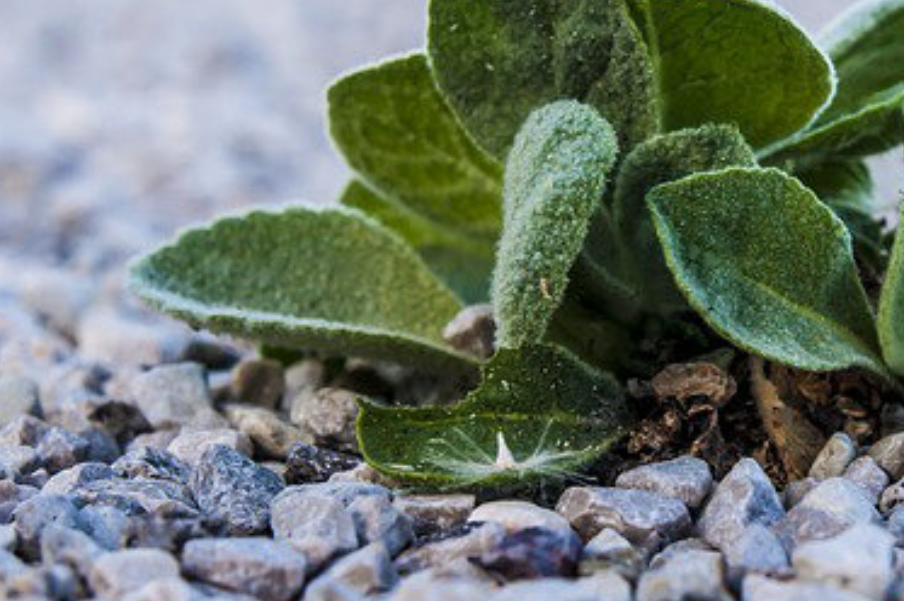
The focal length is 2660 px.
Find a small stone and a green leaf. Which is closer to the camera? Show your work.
Small stone: at (626, 514), depth: about 27.3 cm
Green leaf: at (304, 287), depth: about 31.8 cm
Comparison: 27.3 < 31.8
Answer: small stone
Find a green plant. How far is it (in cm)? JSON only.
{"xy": [662, 221], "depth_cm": 28.1}
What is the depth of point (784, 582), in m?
0.26
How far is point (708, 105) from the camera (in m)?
0.30
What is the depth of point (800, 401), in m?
0.30
